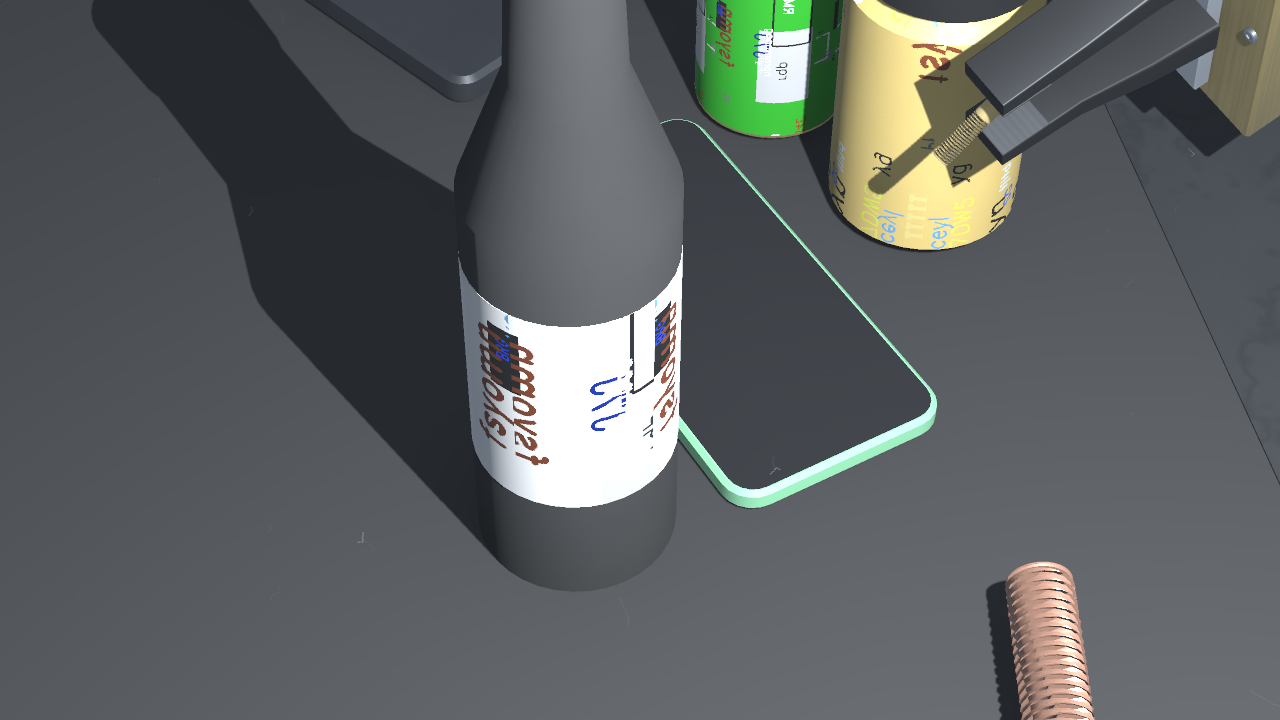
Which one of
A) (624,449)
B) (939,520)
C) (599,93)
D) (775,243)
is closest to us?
(599,93)

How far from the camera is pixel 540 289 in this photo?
61.1cm

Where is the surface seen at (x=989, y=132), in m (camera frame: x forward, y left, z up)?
(0.709, -0.103, 0.067)

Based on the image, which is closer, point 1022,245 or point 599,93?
point 599,93

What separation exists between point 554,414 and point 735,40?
0.677 feet

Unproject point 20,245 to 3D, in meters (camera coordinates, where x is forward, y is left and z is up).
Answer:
(0.801, 0.207, 0.038)

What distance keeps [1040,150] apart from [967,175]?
7.4 cm

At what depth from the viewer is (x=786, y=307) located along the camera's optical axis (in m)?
0.772

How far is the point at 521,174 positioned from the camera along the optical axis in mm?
595

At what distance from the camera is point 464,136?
0.838 meters

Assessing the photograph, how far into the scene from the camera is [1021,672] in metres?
0.661

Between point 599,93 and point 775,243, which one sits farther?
point 775,243

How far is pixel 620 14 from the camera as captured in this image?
57.4 cm

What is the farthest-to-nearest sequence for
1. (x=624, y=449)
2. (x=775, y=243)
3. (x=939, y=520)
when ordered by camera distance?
(x=775, y=243), (x=939, y=520), (x=624, y=449)

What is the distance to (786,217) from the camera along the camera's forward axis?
811 mm

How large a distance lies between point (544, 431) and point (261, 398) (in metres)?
0.139

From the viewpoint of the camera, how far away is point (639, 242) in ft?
1.992

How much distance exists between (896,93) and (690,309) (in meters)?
0.095

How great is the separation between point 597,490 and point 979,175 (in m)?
0.184

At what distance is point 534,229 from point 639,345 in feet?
0.172

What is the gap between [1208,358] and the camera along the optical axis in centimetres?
76.9

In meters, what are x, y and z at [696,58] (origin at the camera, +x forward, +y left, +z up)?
(0.835, -0.020, 0.105)
